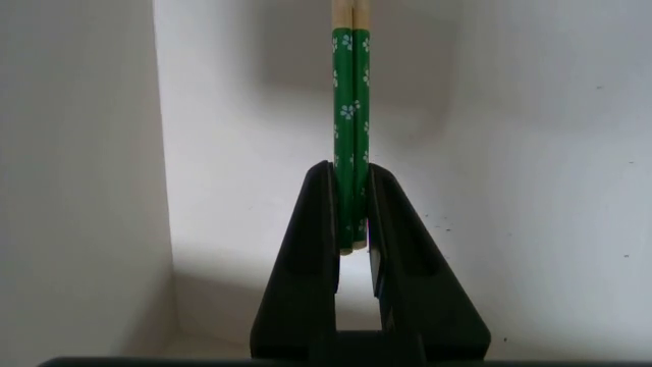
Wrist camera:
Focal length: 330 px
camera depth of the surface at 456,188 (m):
0.173
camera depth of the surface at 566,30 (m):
0.132
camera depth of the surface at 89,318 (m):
0.162
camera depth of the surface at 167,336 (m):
0.235
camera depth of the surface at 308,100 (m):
0.171
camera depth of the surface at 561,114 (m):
0.147
